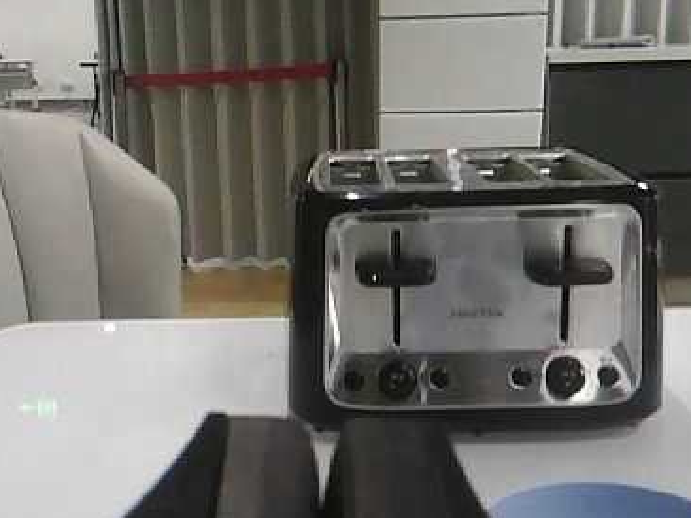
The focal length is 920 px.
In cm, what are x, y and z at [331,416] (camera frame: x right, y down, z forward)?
(-1.0, 11.0, 64.6)

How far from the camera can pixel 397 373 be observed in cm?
64.3

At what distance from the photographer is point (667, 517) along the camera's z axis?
0.460m

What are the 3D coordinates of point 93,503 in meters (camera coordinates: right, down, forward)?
(-0.157, 0.152, 0.573)

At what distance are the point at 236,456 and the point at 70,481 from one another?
0.540 meters

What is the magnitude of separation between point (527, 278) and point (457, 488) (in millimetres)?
550

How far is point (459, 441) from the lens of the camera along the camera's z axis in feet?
2.149

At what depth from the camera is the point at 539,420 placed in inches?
25.63

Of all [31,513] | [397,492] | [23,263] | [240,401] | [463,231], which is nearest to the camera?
[397,492]

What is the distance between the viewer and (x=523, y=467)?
0.616m

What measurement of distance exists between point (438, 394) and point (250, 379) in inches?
7.86

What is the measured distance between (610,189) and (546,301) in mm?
86

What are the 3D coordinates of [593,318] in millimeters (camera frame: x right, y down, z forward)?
(172, 41, 645)

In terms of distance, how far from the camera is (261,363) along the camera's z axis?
81.4 centimetres

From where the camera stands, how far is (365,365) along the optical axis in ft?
2.112

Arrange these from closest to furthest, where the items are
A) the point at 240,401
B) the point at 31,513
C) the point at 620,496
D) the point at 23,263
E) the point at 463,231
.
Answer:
the point at 620,496, the point at 31,513, the point at 463,231, the point at 240,401, the point at 23,263

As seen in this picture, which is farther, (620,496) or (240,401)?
(240,401)

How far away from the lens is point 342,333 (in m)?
0.642

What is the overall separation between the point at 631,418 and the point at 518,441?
0.262 feet

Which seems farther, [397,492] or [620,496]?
[620,496]

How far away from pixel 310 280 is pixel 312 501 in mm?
529

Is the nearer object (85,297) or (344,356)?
(344,356)

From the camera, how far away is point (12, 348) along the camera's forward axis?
2.858ft
